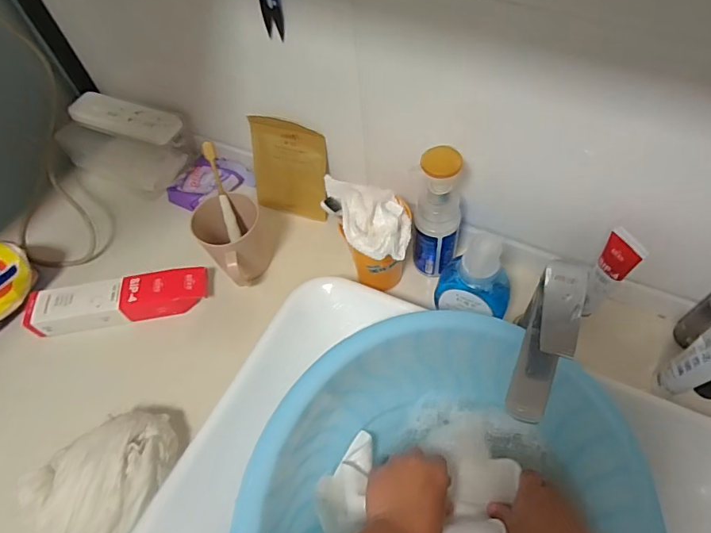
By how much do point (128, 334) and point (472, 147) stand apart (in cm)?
52.3

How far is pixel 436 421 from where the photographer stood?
1.733ft

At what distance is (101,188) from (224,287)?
289 millimetres

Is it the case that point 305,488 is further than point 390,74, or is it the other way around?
point 390,74

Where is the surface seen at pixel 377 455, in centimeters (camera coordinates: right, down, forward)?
(2.7, 21.2, 51.9)

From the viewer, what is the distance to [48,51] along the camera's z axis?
0.685 meters

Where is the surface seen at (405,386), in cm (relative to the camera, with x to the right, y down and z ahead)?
(6.0, 13.8, 52.5)

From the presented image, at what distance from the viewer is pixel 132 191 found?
0.747m

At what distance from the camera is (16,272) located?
1.997 feet

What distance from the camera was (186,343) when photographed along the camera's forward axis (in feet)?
2.201

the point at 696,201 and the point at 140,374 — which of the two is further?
the point at 140,374

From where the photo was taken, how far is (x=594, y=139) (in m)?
0.518

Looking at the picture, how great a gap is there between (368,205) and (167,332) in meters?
0.344

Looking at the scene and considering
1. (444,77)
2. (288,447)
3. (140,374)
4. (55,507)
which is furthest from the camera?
(140,374)

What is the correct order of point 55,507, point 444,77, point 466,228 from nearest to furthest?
point 55,507 < point 444,77 < point 466,228

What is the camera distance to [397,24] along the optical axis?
1.659ft

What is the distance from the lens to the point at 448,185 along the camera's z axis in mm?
498

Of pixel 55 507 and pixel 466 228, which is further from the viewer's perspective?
pixel 466 228

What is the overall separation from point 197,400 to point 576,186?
0.624m

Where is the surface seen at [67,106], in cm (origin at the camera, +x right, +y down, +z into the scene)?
(-43.4, -24.4, 72.7)

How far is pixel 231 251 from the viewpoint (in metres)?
0.574

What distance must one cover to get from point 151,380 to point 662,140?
2.414ft

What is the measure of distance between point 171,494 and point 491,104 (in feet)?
1.818
